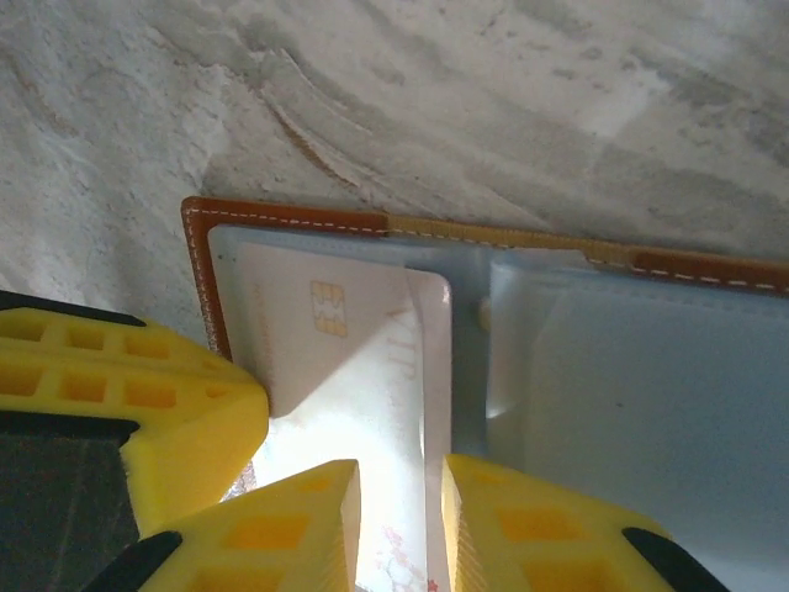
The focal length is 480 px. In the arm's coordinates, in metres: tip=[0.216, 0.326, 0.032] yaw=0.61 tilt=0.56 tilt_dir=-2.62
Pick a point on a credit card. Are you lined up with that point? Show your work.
Credit card: pixel (359, 358)
Spot straight below the gripper: (422, 453)
Error right in the image ≈ -0.015 m
Error up in the image ≈ 0.019 m
Image right, in the arm's axes = (cos(yaw), sin(yaw)) = (cos(0.61), sin(0.61)) = (0.820, 0.573)
Image up, in the arm's axes = (-sin(yaw), cos(yaw)) = (-0.573, 0.820)
Move = error right · image right + error up · image up = -0.015 · (0.820, 0.573) + 0.019 · (-0.573, 0.820) = (-0.023, 0.007) m
Goal = tip + move = (0.216, 0.326) + (-0.023, 0.007) = (0.193, 0.333) m
Length of the move = √((-0.023)² + 0.007²) = 0.024 m
Lined up (within 0.02 m)? 0.024 ≥ 0.02, so no
